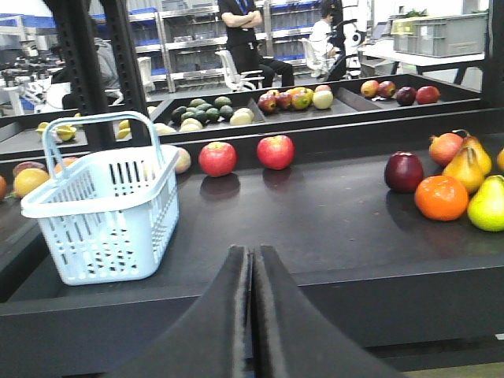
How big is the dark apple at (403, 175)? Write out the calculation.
Real span ≈ 8.3 cm
Opposite edges: (403, 151), (403, 192)
Span in pixels = 192 - 151 = 41 px
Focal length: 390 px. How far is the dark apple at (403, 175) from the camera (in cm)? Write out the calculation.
Distance = focal length · real span / span in pixels = 390 · 8.3 / 41 = 79.0 cm
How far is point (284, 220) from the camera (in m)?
0.74
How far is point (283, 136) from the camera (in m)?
1.02
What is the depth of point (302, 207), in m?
0.79
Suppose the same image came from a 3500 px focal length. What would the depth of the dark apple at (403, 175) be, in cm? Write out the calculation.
Distance = focal length · real span / span in pixels = 3500 · 8.3 / 41 = 708.5 cm
